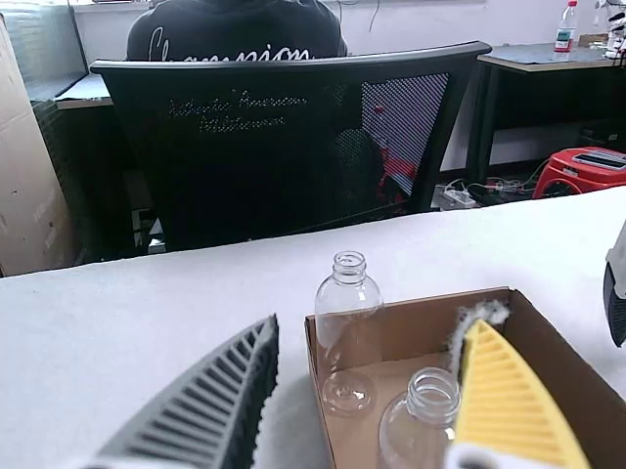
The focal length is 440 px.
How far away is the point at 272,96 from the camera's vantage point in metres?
0.605

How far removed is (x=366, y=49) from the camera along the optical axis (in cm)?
182.6

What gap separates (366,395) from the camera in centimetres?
33.4

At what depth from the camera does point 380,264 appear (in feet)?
1.686
